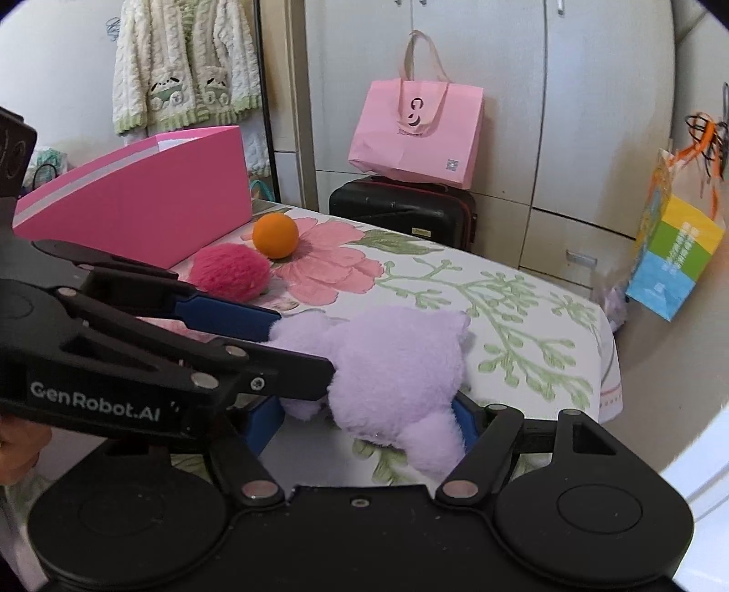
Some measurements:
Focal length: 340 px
> Between the spot at pixel (419, 53) and the spot at pixel (167, 128), which is further from where the shot was taken?
A: the spot at pixel (419, 53)
B: the spot at pixel (167, 128)
B
> What's the range from the camera to the spot at pixel (573, 148)?
A: 64.1 cm
B: 130.4 cm
A
> Of the spot at pixel (277, 403) and the spot at pixel (530, 325), which lies nearer to the camera?
A: the spot at pixel (530, 325)
B: the spot at pixel (277, 403)
B
